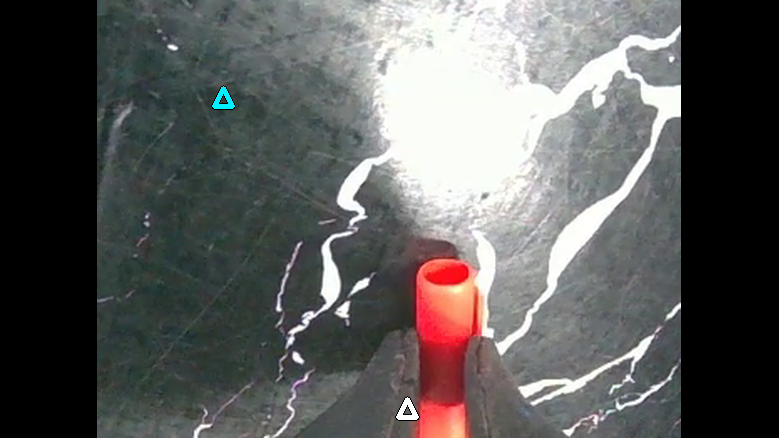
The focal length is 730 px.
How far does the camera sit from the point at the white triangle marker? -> 10.2 cm
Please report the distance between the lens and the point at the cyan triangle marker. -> 11.7 cm
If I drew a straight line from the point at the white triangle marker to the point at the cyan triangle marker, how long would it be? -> 5.6 cm
